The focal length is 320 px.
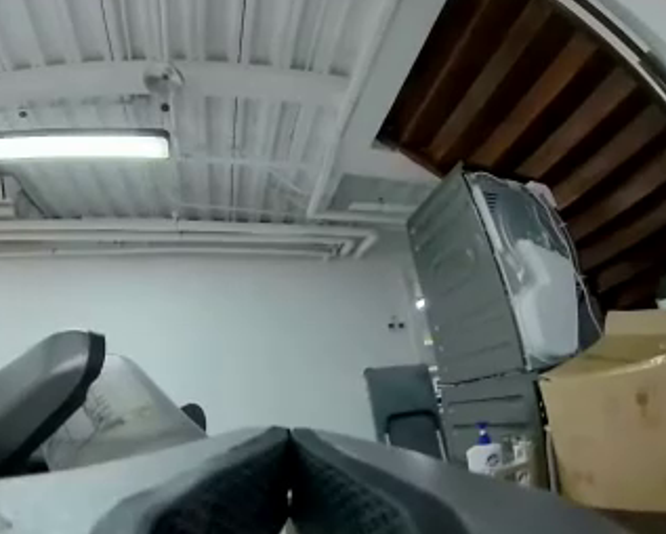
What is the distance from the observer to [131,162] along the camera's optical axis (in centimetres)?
211.1

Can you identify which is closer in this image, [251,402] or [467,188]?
[467,188]

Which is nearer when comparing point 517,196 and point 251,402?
point 517,196

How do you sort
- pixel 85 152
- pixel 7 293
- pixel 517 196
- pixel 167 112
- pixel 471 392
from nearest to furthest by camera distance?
pixel 471 392
pixel 517 196
pixel 85 152
pixel 167 112
pixel 7 293

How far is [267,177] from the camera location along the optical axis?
256.8 cm

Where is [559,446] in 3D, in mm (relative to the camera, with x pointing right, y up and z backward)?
(506, -385, -575)

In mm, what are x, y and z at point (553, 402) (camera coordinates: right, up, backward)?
(483, -287, -598)

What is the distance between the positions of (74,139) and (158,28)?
79.3cm

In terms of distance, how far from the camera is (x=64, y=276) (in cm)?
227.9

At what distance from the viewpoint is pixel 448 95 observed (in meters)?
1.79

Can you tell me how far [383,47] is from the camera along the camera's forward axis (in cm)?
145.1

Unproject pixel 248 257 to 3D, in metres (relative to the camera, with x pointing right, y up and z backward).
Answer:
(-0.797, 0.092, -2.940)

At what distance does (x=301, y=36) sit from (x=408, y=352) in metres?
2.70

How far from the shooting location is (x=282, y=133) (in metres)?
2.18

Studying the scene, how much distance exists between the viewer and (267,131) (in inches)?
84.13

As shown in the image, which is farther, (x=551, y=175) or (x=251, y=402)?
(x=251, y=402)

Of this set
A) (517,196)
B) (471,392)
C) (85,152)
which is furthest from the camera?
(85,152)

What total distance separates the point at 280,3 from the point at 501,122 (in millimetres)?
1457

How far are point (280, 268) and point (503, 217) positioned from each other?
6.994ft

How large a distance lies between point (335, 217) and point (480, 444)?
217.4cm

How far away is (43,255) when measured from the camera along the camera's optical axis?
2.27 m

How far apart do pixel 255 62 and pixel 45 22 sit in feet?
4.04

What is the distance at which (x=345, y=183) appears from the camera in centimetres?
252.2
